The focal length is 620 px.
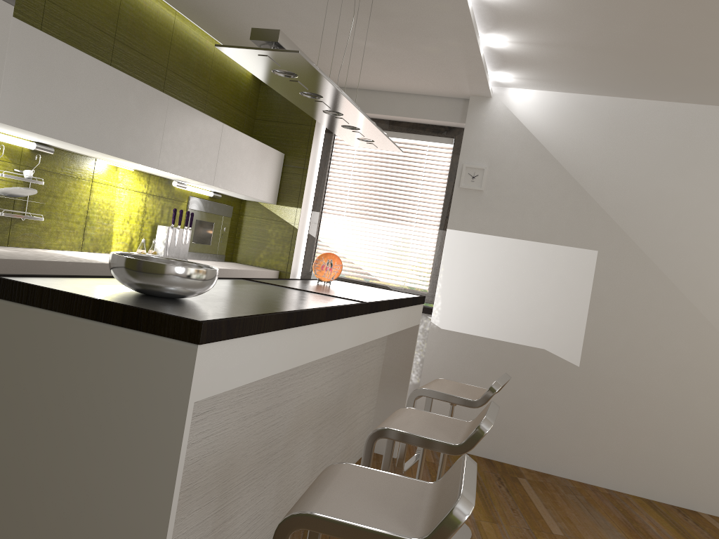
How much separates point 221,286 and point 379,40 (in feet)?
7.04

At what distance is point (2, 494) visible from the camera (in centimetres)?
159

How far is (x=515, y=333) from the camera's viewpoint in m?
4.60

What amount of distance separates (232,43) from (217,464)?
10.7 feet

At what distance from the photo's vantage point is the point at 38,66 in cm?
269

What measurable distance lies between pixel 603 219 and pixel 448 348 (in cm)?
146

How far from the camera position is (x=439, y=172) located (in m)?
5.09

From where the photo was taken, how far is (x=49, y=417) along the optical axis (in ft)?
5.11

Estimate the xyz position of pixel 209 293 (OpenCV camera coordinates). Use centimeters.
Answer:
(-51, 8, 212)

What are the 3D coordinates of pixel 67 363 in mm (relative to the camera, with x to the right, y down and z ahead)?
(-724, 233, 1545)

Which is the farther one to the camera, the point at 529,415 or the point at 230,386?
the point at 529,415

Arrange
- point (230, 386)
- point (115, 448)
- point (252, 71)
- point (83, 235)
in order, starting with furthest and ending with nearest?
point (83, 235) > point (252, 71) > point (230, 386) > point (115, 448)

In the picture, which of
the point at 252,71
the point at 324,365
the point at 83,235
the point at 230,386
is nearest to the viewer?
the point at 230,386

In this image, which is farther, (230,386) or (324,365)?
(324,365)

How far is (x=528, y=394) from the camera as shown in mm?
4563

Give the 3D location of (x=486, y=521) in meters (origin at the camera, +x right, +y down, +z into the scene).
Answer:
(0.70, 1.40, 3.46)

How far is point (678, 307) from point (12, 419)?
4109mm

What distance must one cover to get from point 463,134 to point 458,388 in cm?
247

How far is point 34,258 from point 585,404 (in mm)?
3638

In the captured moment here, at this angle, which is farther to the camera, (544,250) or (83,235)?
(544,250)

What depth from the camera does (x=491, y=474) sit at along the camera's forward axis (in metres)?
4.28

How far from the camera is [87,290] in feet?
5.53

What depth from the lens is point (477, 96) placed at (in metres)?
4.71
